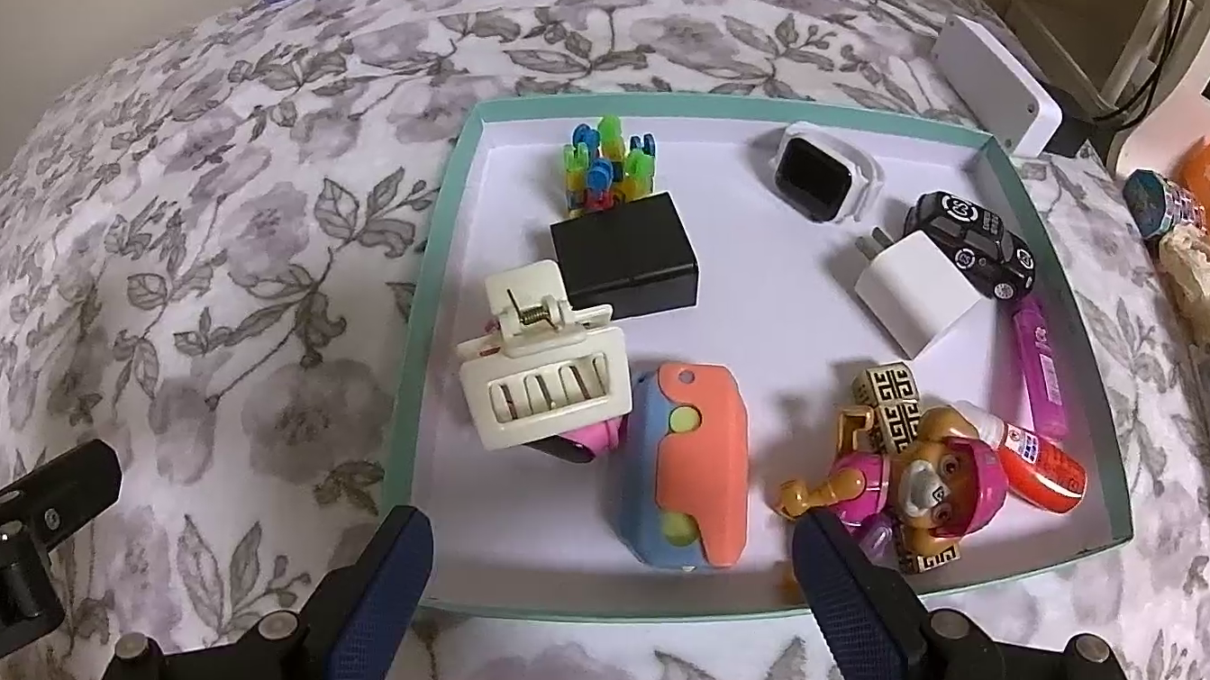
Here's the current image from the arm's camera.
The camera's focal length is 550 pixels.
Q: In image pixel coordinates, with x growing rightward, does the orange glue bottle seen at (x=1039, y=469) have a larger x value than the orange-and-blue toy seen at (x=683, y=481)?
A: yes
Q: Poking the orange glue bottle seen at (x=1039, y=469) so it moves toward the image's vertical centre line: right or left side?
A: right
